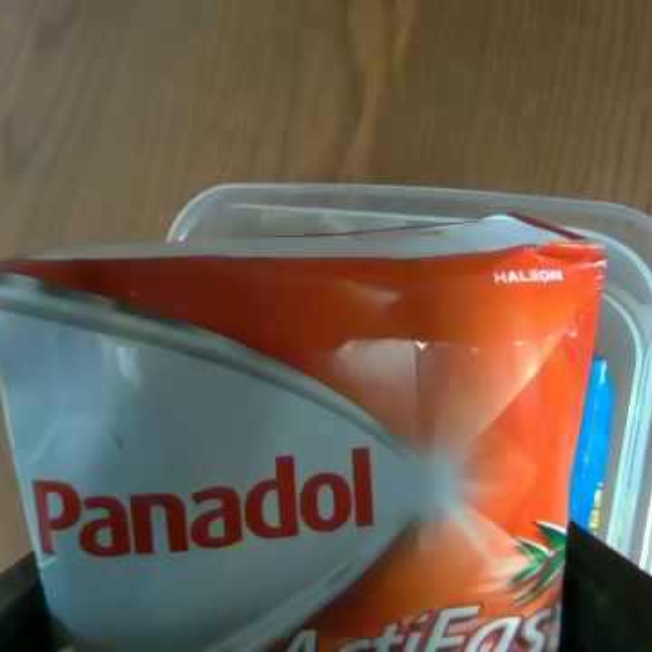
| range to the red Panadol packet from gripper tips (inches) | 1.7 |
